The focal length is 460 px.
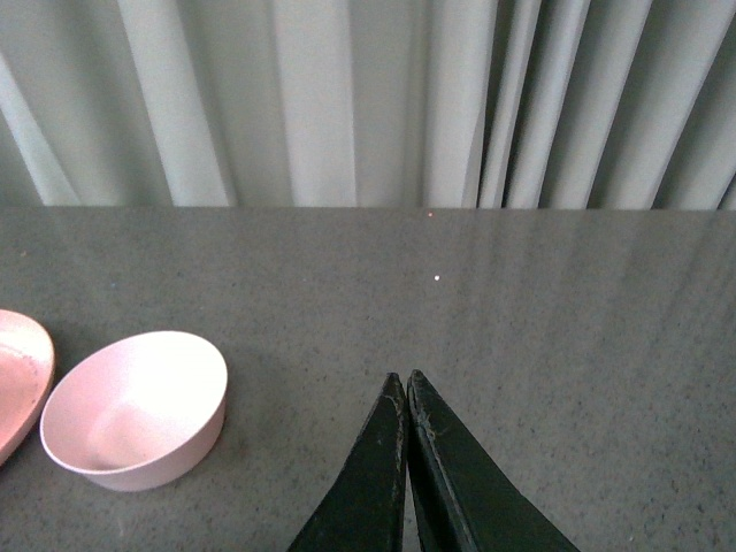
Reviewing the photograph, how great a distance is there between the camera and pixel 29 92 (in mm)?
526

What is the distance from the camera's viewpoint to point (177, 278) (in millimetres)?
494

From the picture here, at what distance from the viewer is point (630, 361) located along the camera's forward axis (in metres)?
0.398

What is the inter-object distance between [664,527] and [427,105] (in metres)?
0.470

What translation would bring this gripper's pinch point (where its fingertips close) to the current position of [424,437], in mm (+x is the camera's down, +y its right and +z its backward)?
(4, 2, 22)

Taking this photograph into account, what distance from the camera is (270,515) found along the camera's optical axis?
0.286 meters

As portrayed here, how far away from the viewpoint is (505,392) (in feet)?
1.208

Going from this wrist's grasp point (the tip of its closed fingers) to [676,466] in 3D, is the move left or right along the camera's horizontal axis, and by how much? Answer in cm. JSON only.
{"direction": "right", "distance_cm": 20.6}

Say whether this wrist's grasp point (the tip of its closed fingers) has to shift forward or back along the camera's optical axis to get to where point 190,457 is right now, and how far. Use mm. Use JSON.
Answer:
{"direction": "forward", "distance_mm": 198}

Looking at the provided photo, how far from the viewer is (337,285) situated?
48.4 centimetres

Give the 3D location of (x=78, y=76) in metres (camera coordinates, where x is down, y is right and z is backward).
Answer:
(-0.243, -0.343, -0.537)

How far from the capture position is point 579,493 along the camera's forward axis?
0.978ft

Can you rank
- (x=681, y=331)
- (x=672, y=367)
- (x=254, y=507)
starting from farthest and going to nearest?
(x=681, y=331)
(x=672, y=367)
(x=254, y=507)

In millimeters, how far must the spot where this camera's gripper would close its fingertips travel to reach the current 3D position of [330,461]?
241

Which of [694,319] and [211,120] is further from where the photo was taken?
[211,120]

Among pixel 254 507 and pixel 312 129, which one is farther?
pixel 312 129

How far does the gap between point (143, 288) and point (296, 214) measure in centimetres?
22.1

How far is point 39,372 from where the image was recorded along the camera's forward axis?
14.68 inches

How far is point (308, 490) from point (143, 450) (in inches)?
4.87

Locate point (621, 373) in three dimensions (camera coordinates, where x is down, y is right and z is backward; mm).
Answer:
(78, 215, -387)

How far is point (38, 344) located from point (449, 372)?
348 mm

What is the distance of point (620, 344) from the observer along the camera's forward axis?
1.365ft

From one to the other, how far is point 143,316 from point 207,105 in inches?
10.75

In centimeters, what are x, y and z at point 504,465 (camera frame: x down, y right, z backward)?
(12.7, 9.4, -31.4)

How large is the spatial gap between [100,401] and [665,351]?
473 millimetres

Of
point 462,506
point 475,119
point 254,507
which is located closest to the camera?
point 462,506

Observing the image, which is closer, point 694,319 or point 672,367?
point 672,367
